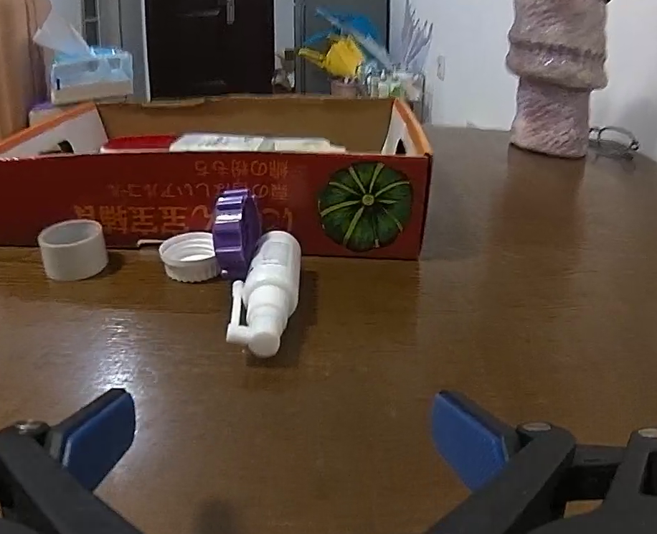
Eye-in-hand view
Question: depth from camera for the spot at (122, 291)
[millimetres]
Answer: about 299 millimetres

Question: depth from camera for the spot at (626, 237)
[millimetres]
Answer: about 398 millimetres

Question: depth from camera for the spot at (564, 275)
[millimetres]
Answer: about 336 millimetres

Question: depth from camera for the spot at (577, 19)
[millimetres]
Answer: about 531 millimetres

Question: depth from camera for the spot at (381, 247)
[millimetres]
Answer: about 341 millimetres

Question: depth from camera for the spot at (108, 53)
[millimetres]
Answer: about 556 millimetres

